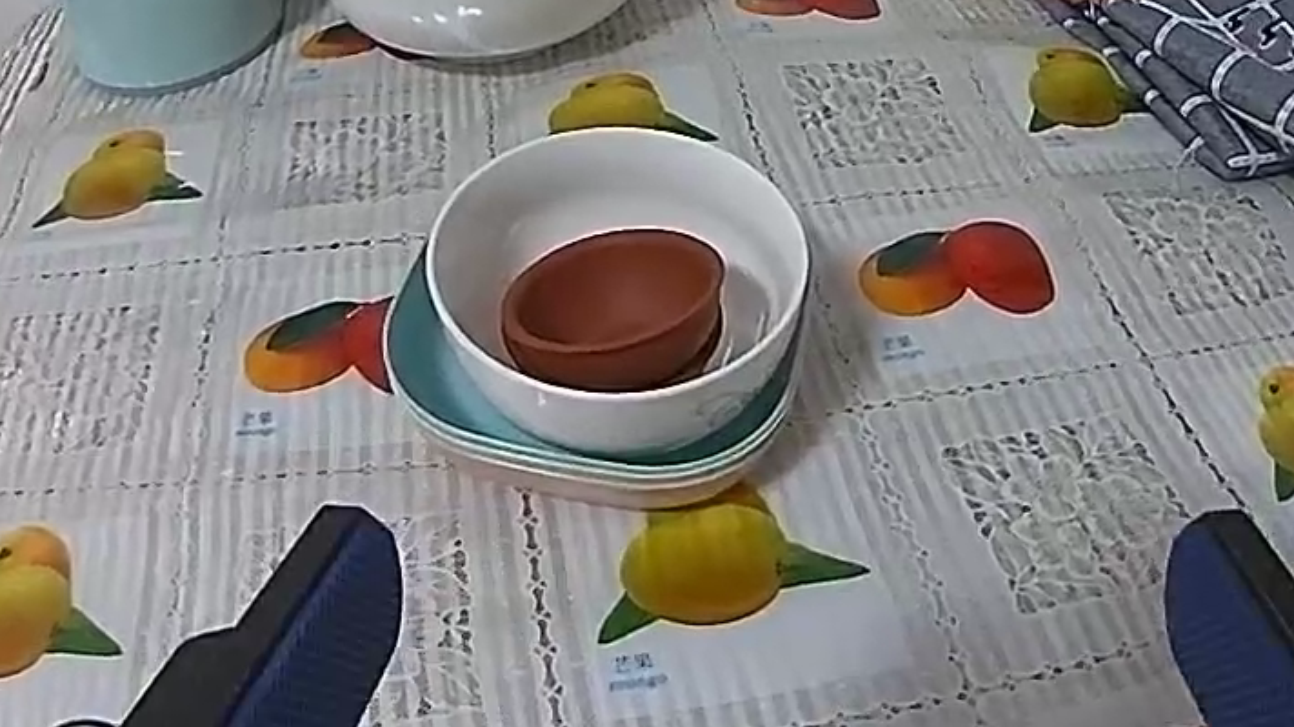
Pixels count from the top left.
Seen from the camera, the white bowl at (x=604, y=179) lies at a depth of thirty-nine centimetres.
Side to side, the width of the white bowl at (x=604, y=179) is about twelve centimetres.
